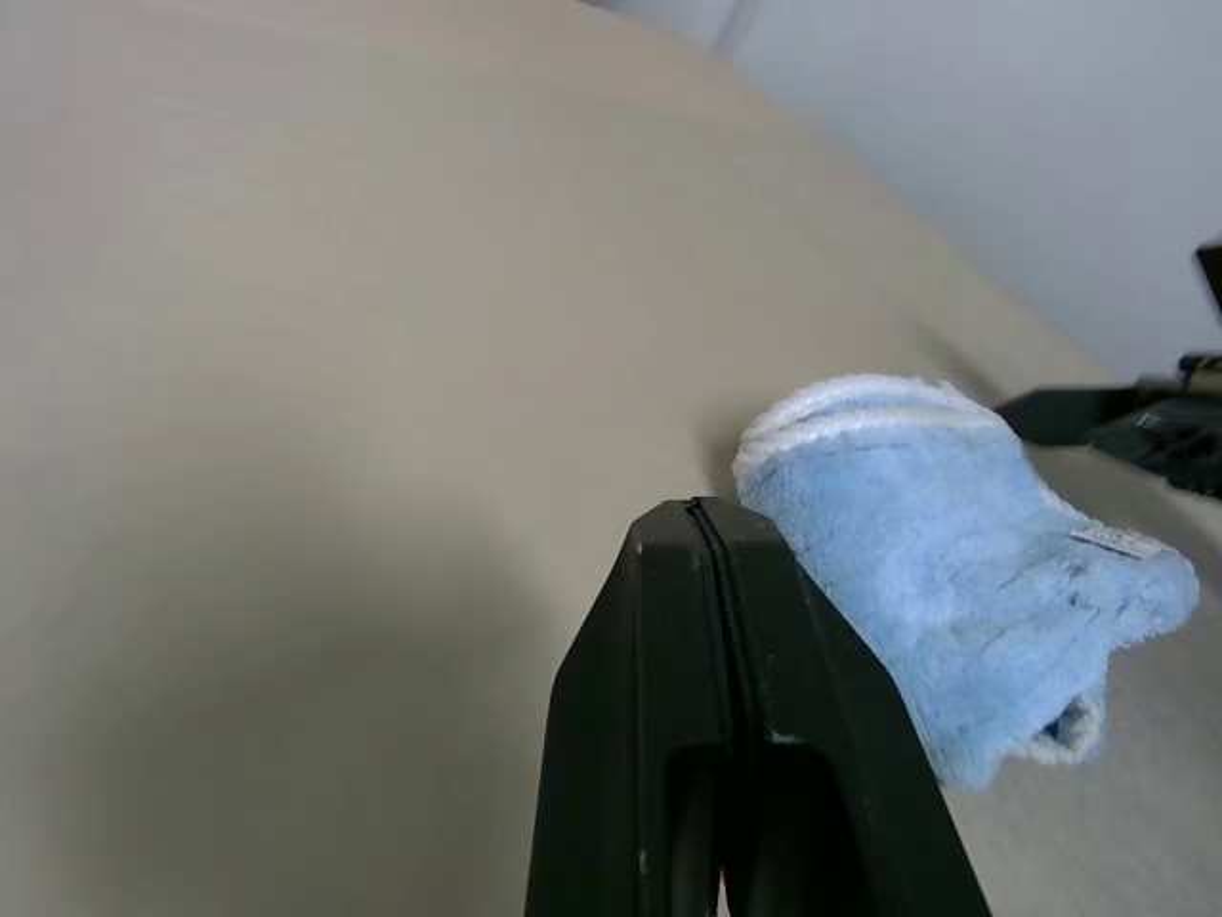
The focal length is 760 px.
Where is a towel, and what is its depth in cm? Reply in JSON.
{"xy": [995, 600], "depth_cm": 17.9}
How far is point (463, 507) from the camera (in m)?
0.188
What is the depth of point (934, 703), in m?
0.163
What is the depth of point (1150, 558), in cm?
19.5
